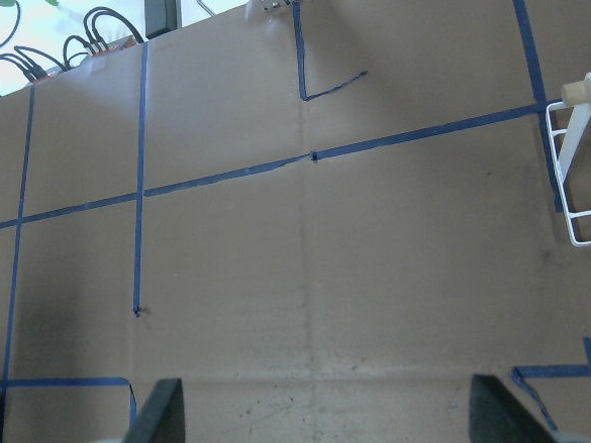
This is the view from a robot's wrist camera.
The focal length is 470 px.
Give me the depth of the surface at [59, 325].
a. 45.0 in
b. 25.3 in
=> b. 25.3 in
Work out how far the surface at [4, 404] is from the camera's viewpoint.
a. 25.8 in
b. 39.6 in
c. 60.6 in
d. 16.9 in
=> a. 25.8 in
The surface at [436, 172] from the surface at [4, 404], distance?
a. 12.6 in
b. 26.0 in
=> b. 26.0 in
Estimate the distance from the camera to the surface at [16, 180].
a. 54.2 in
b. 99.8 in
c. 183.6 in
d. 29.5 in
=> d. 29.5 in
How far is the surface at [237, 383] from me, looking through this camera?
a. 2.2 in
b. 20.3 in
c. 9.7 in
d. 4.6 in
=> b. 20.3 in
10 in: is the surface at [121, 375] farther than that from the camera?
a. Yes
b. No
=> a. Yes
